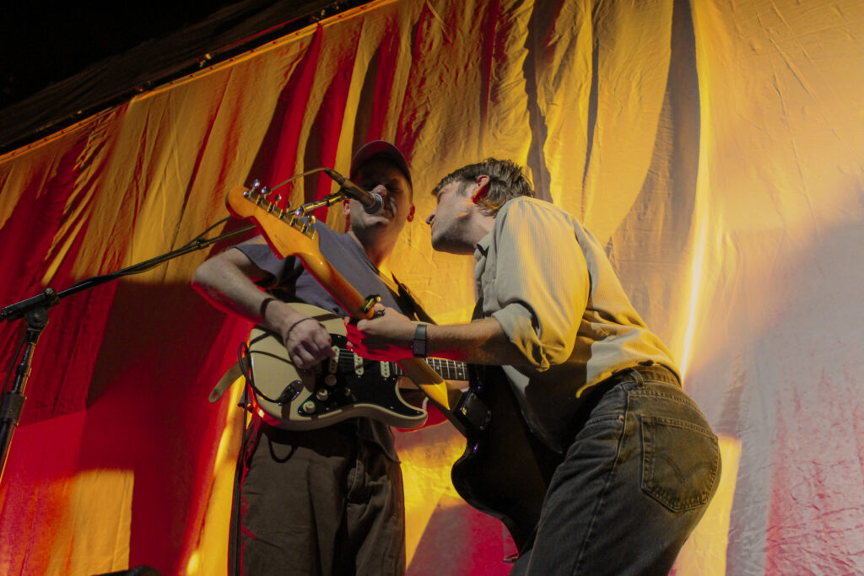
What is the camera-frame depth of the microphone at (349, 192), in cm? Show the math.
Edges: (323, 172), (383, 204)
True span across the line of sight ≈ 19.5 cm
Span in pixels = √((383 − 323)² + (204 − 172)²) = 68 px
Focal length ≈ 650 px
Distance = focal length × true span / span in pixels = 650 × 19.5 / 68 = 186.4 cm
